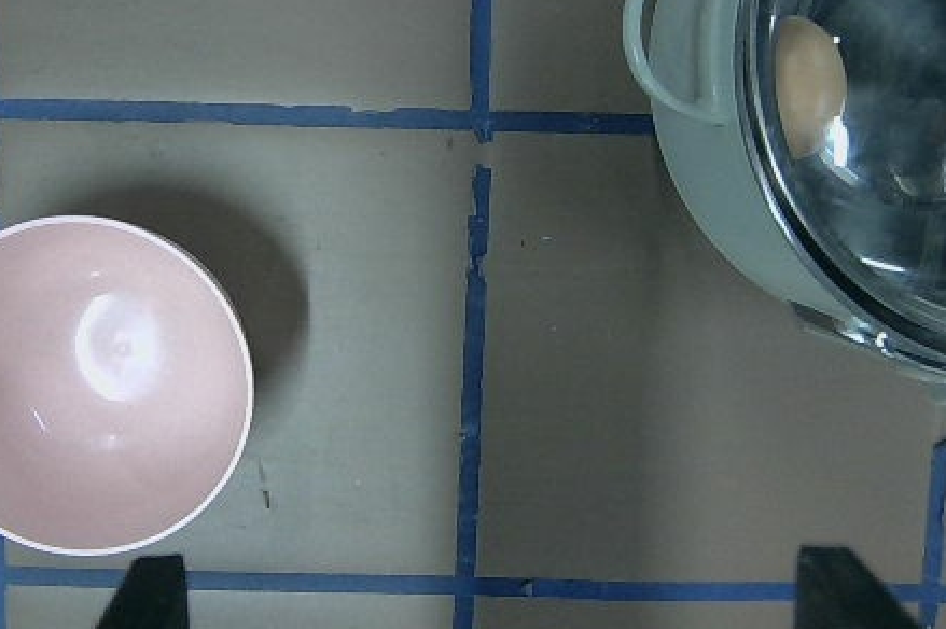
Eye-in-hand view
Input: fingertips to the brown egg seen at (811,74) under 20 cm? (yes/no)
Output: No.
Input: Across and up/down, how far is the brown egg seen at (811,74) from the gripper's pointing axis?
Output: Right 14.9 cm, up 8.8 cm.
